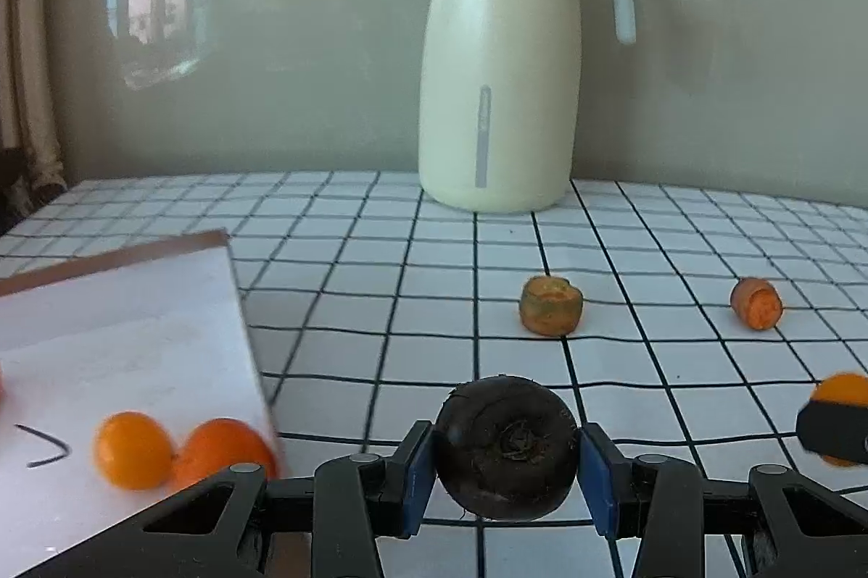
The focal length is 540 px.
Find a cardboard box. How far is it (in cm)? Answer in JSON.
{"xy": [143, 329], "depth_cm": 25.6}
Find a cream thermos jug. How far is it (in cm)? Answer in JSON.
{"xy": [502, 38], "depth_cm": 36.5}
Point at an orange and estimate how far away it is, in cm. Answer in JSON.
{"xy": [131, 446], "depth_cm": 16.0}
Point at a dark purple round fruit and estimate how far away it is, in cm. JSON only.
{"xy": [506, 440], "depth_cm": 13.4}
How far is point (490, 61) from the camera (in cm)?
37.1
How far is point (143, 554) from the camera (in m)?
0.059
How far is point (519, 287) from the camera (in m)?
0.335
